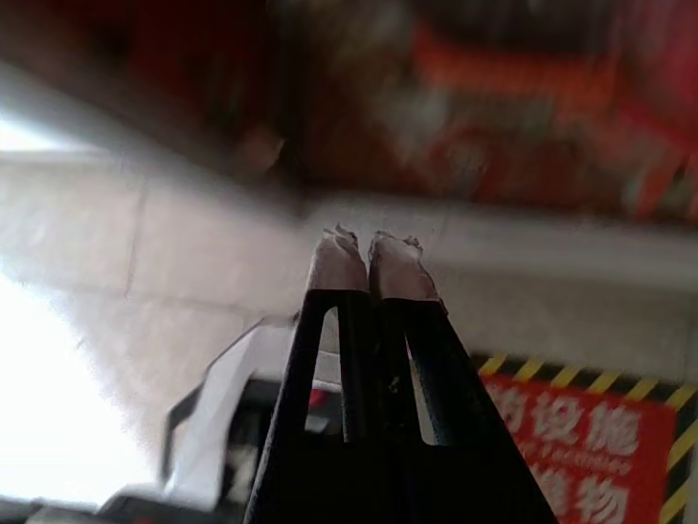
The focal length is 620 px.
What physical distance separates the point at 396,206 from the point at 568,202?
99 mm

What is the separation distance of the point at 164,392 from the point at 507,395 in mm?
787

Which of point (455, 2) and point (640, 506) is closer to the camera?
point (455, 2)

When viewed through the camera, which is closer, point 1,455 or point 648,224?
point 648,224

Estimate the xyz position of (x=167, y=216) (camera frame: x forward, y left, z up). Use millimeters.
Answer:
(1476, 437, 109)

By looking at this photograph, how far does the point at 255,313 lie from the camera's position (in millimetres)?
1420

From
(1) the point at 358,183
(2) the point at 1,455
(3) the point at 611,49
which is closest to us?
(3) the point at 611,49

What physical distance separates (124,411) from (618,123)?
1426 mm

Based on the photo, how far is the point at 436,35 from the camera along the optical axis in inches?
9.22

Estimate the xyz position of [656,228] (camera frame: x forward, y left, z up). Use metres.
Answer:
(0.351, -0.169, 0.018)

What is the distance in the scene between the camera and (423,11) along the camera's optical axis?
0.23 m

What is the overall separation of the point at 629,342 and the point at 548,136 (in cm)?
99.9

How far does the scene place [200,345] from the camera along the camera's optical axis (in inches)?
56.84

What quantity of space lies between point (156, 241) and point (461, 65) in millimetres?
1346

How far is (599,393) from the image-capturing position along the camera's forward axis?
4.079 feet

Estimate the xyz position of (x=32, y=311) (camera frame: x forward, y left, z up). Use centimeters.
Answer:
(154.9, 81.4, -12.7)

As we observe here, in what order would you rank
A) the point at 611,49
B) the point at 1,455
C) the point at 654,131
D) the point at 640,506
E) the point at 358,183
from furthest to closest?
the point at 1,455 > the point at 640,506 > the point at 358,183 > the point at 654,131 > the point at 611,49

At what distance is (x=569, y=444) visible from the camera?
1255 millimetres

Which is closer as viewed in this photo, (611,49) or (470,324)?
(611,49)

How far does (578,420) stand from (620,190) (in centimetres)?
101.5

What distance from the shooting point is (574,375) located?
1.25 metres

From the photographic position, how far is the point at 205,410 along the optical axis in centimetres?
139.0

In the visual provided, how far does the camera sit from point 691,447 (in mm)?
1206
